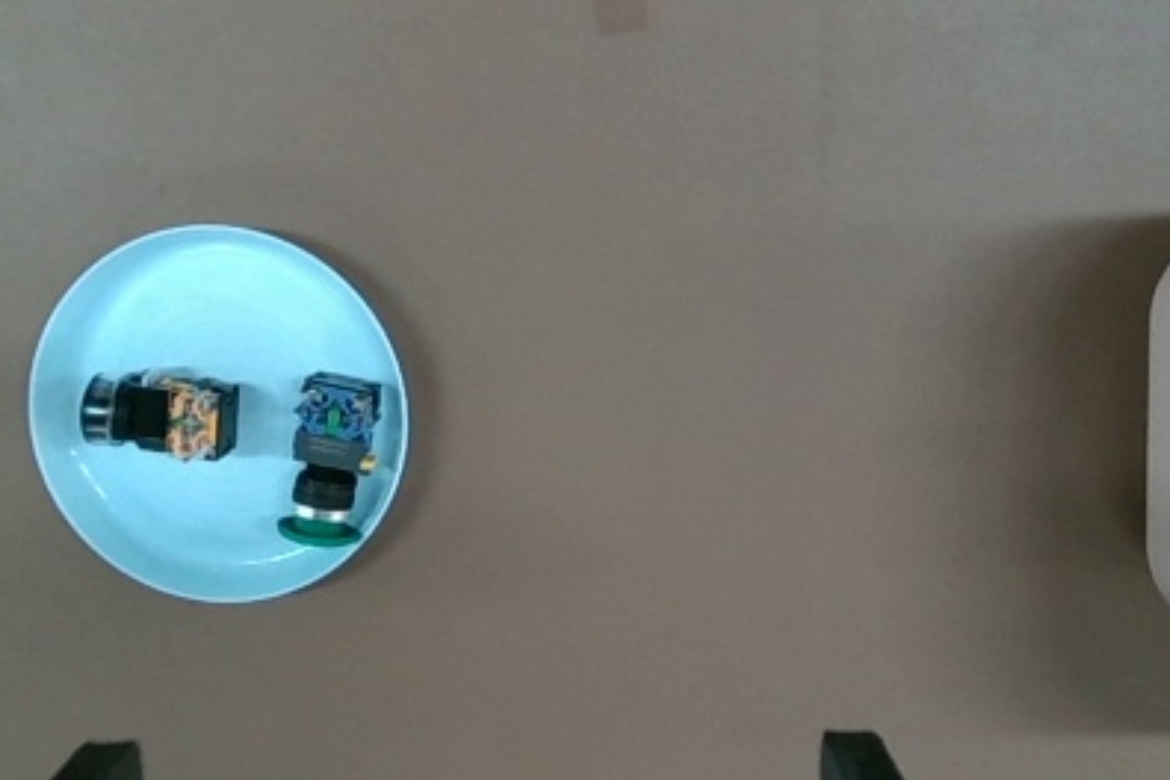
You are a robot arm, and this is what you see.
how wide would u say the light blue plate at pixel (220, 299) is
~18.2 centimetres
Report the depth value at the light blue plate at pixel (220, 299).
~55.6 centimetres
